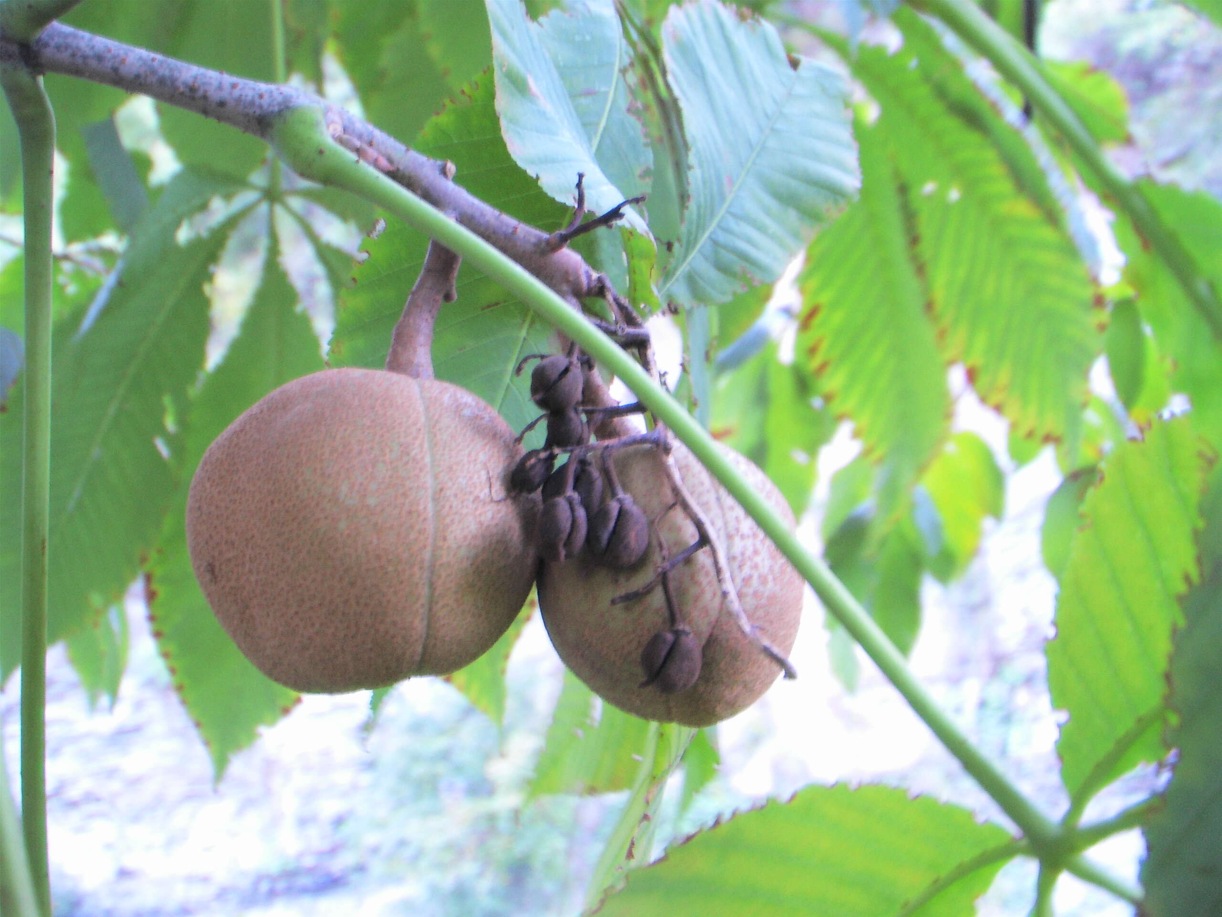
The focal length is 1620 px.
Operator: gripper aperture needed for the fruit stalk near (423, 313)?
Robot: Close to 0.2in.
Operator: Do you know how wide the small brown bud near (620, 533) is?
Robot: About 0.3in.
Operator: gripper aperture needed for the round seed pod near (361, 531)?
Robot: Around 1.9in, I'd say.
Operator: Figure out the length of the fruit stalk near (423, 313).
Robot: 0.8in end to end.
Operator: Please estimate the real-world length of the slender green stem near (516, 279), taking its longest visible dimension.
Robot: around 5.1in
